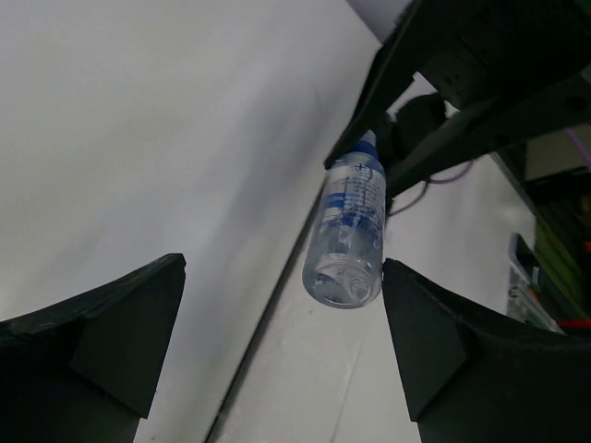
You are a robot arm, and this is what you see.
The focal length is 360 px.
**Question:** How far is the spot at column 261, row 264 from me, looking through this camera? I need it in centimetres.
**Answer:** approximately 42.3 cm

**Question:** Next, the distance between the spot at column 261, row 264 and the spot at column 129, row 184. I need it in centimetres.
**Answer:** approximately 16.5 cm

**Question:** Let me know the depth of the spot at column 282, row 322. I need it in centimetres.
**Answer:** approximately 41.8 cm

**Question:** How far does the spot at column 308, row 209 sit from the spot at column 442, row 201? I need it in centimetres.
**Answer:** approximately 33.3 cm

**Question:** how far away is the spot at column 506, row 117 from the camera in this shot
I need it in centimetres.
**Answer:** approximately 15.1 cm

**Question:** Depth to the spot at column 308, row 209, please. I need it in centimetres.
**Answer:** approximately 48.4 cm

**Question:** Give me the depth of the spot at column 442, row 201. I need it in centimetres.
**Answer:** approximately 68.8 cm

